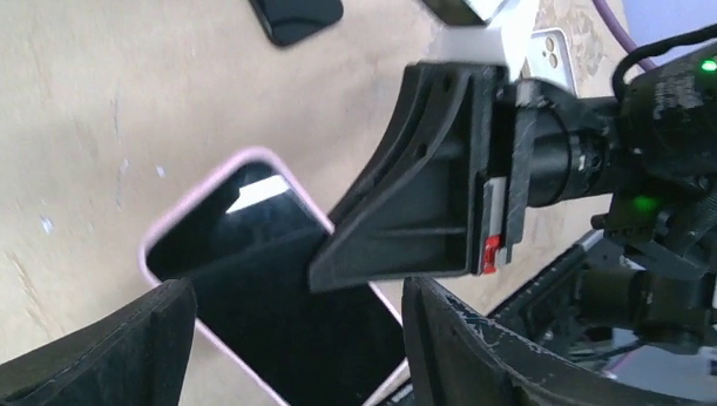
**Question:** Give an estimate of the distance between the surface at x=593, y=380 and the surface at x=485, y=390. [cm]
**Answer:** 1.7 centimeters

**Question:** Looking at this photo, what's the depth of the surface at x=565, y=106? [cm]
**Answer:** 25.0 centimeters

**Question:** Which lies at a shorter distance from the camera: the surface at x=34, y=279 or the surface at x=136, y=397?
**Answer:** the surface at x=136, y=397

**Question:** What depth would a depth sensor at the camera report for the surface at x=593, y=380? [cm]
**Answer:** 7.8 centimeters

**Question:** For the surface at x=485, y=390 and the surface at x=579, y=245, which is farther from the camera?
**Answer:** the surface at x=579, y=245

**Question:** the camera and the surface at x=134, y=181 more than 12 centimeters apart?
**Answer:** yes

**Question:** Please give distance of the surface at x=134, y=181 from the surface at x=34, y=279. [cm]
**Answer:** 7.7 centimeters

